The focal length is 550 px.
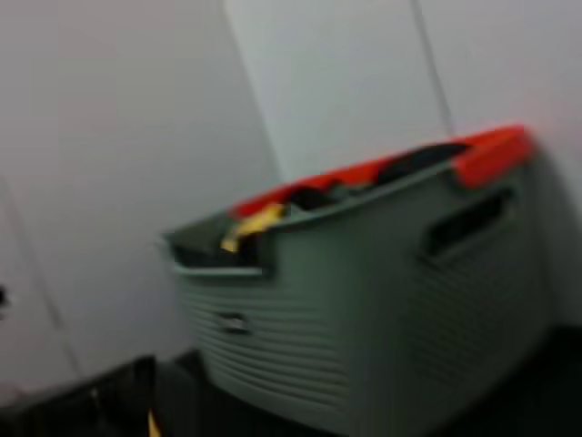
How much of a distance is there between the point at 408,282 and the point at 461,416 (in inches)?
5.03

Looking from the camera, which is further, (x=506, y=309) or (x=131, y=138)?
(x=131, y=138)

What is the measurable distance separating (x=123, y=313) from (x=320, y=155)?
354 millimetres

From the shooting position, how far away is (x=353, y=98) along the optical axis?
2.288 feet

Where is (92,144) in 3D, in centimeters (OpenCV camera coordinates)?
(-28.0, -10.3, 75.9)

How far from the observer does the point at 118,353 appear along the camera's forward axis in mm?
764

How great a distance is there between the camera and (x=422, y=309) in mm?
428

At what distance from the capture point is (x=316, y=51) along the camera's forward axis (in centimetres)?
72.7

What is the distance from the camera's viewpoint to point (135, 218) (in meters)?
0.781

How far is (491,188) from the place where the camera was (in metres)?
0.473

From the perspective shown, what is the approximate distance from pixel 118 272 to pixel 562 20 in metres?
0.608

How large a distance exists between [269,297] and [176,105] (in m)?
0.449

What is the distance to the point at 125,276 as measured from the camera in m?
0.773

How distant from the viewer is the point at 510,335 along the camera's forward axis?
49.3cm

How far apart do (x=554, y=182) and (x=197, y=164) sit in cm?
50.2

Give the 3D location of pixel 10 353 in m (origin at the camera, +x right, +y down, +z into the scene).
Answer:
(-0.362, 0.169, 0.703)

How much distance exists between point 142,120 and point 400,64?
38.0 cm

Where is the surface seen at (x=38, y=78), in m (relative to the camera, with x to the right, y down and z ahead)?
(-0.341, -0.186, 0.733)

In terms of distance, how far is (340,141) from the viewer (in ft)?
2.436

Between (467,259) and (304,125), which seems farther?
(304,125)
